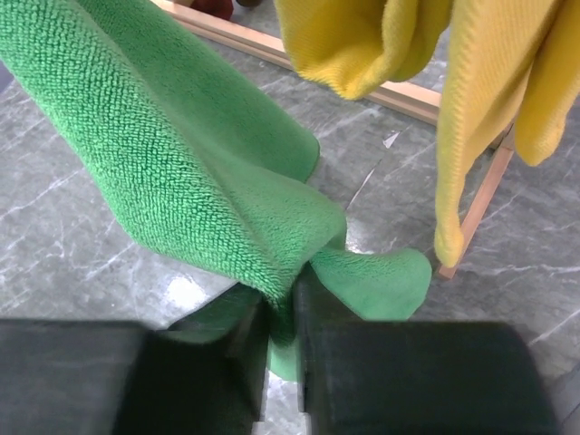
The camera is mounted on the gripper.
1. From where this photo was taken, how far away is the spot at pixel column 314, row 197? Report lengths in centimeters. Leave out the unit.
15.5
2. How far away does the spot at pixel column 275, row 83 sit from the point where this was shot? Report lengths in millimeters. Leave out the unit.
402
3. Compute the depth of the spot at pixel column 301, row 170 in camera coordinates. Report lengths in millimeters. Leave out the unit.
308
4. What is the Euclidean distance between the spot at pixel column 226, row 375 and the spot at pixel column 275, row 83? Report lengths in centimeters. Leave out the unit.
38.5
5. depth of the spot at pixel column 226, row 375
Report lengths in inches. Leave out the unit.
2.3
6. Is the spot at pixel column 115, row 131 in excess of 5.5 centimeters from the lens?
Yep.
